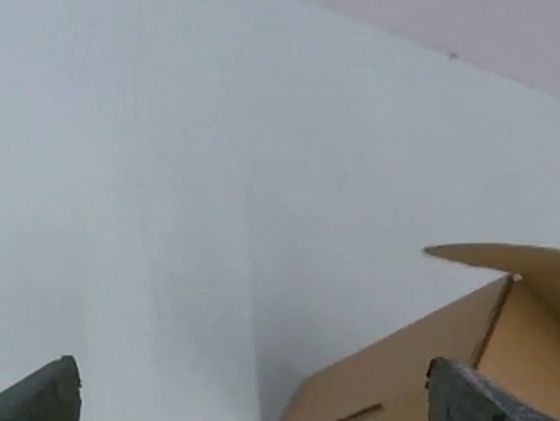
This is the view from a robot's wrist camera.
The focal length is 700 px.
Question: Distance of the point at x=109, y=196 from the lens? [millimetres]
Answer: It's 440 millimetres away.

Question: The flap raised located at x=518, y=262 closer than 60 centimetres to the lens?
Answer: Yes

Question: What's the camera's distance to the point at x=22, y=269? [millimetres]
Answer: I'd say 387 millimetres.

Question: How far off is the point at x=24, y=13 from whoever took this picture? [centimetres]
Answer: Around 47.9 centimetres.

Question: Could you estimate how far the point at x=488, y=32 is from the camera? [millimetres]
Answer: The camera is 699 millimetres from the point at x=488, y=32.

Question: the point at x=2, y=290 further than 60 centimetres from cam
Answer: No

